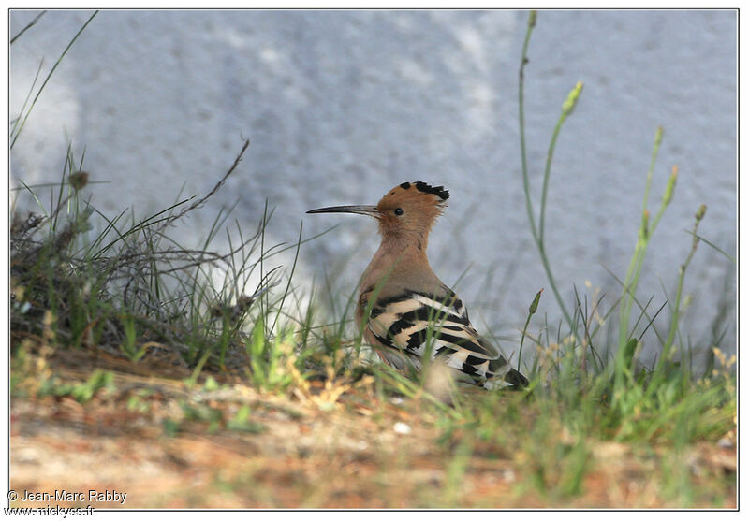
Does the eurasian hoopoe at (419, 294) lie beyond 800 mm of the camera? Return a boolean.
true
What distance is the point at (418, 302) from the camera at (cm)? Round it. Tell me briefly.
The point at (418, 302) appears at a camera distance of 94 cm.
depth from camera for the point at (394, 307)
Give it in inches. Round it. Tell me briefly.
From the lens, the point at (394, 307) is about 37 in away.
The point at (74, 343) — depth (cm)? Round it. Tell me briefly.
In this image, the depth of the point at (74, 343) is roughly 75 cm.
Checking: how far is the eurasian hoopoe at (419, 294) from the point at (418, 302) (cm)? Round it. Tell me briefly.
The distance from the eurasian hoopoe at (419, 294) to the point at (418, 302) is 2 cm.
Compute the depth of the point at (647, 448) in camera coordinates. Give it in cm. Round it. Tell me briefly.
The estimated depth of the point at (647, 448) from the camera is 68 cm.
